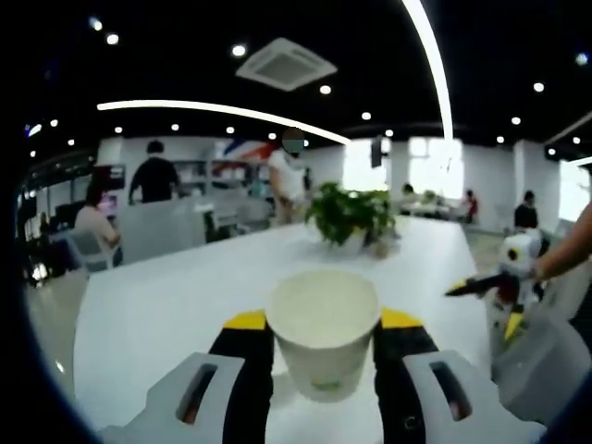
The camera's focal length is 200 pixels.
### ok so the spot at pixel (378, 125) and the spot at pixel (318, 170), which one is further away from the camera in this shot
The spot at pixel (318, 170) is the more distant one.

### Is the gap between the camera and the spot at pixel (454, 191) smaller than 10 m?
yes

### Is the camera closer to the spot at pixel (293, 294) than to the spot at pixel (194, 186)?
yes

